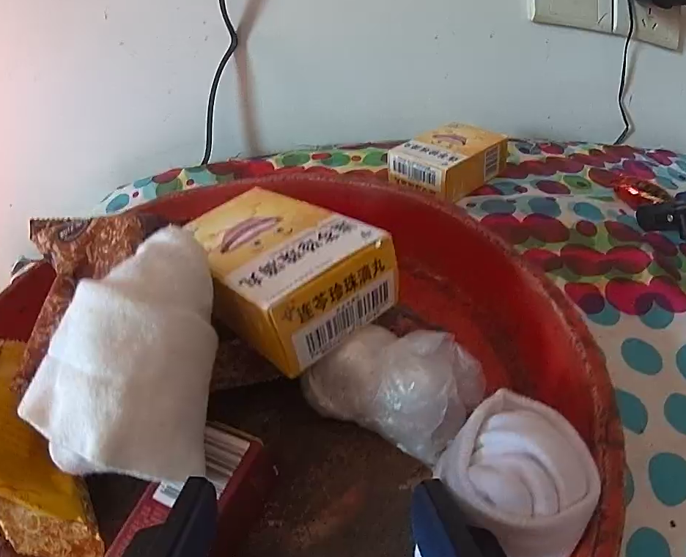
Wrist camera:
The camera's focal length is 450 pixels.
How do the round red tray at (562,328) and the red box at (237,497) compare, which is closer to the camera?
the red box
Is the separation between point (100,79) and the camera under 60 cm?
yes
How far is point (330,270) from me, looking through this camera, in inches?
5.4 in
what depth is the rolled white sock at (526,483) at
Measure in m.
0.099 m
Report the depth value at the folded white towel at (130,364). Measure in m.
0.109 m
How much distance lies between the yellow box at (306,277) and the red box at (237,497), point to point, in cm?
7.3 cm
